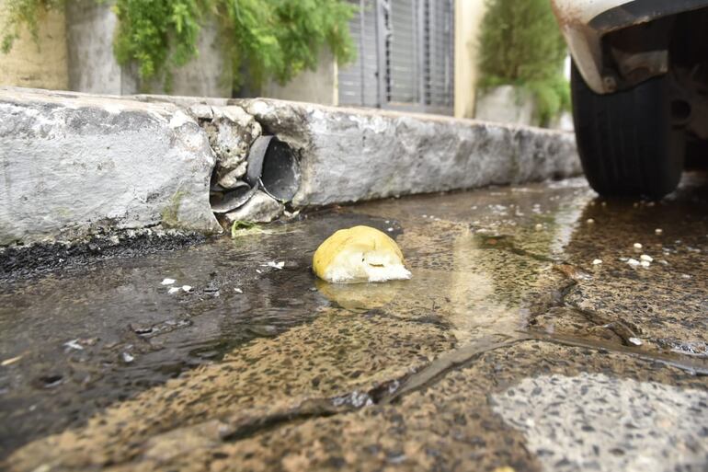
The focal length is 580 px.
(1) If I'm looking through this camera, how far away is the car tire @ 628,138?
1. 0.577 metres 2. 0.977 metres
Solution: 2
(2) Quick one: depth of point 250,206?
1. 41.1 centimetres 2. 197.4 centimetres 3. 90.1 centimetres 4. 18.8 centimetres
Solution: 3
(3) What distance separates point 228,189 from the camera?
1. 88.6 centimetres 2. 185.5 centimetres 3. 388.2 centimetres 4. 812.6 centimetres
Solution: 1
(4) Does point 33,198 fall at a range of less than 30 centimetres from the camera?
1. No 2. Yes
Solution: 1
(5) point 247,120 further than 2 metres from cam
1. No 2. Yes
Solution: 1
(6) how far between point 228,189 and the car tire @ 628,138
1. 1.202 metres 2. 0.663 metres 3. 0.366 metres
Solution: 2
